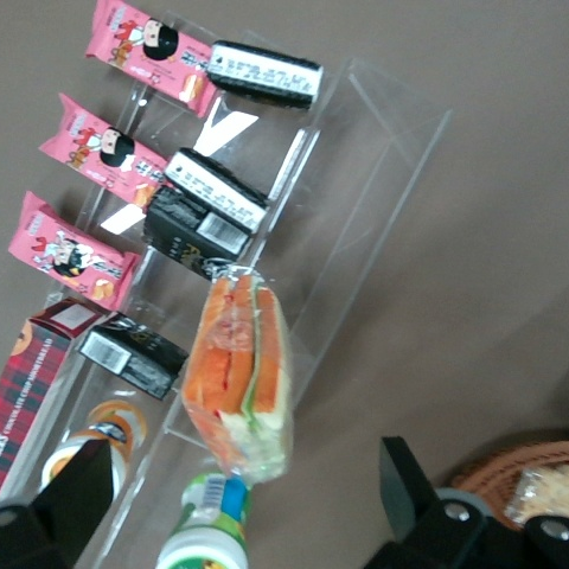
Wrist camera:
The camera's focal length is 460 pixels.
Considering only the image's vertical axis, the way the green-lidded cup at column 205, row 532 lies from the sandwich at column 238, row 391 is down.
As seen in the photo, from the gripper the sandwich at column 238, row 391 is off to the left.
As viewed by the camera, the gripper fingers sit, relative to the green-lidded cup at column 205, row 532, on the right.
